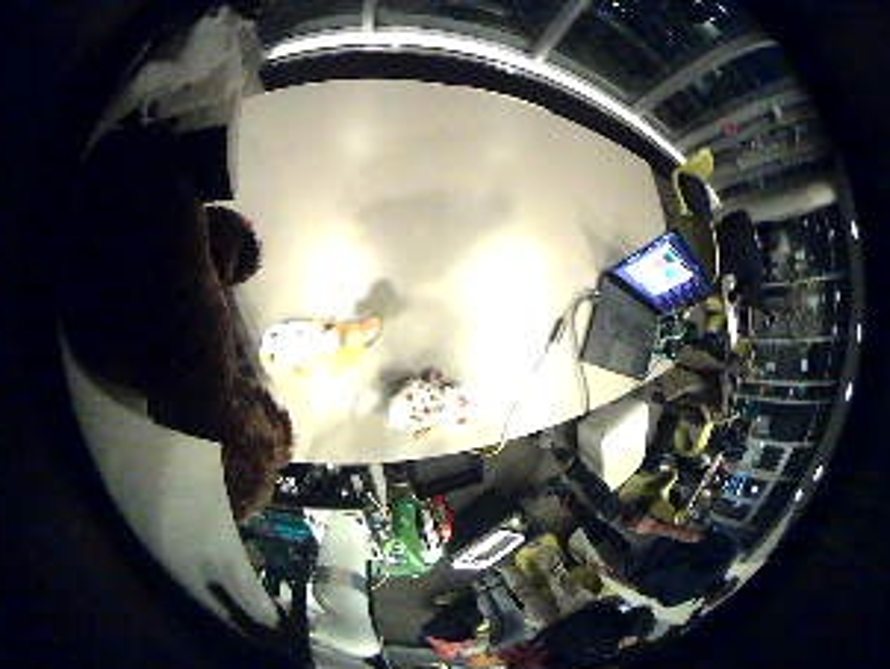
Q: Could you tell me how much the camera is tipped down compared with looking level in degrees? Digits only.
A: 77
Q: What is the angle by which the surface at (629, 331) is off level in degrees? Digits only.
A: 1
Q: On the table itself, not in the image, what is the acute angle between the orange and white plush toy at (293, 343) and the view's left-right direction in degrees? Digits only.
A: 2
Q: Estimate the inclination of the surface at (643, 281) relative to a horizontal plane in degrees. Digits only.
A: 70
